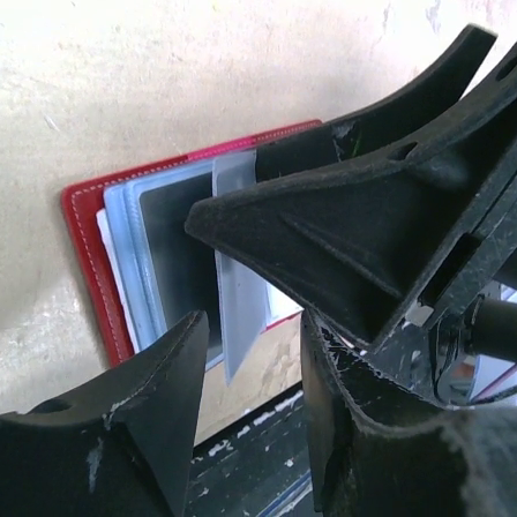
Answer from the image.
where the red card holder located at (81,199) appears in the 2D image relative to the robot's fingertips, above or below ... above
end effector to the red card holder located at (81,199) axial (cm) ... 4.0
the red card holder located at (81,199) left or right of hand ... left
